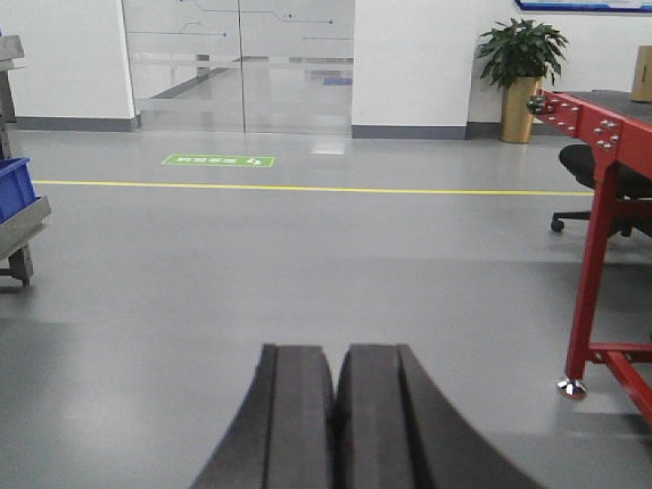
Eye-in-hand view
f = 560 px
### Between point 364,379 and point 382,287, which is nearer the lens?
point 364,379

### Please determine whether point 197,320 is closer to the camera than point 157,259. Return a boolean.
true

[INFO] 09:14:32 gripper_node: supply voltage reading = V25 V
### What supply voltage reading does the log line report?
V25 V

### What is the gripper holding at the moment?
Nothing

### Assess if point 123,250 is at a larger distance from the camera than the red table at 609,127. Return a boolean.
true

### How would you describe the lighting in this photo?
The scene is brightly and fairly evenly lit.

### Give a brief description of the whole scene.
This is an indoor space with a wide, mostly empty grey floor crossed by a yellow line. A red-framed table stands on the right, a blue container is partly visible on the left, and a potted plant sits near the white wall at the back. Two dark gripper fingers reach in from the bottom.

### How far away from the viewer does point 483,265 sit? A rough figure will do.
approximately 2.4 metres

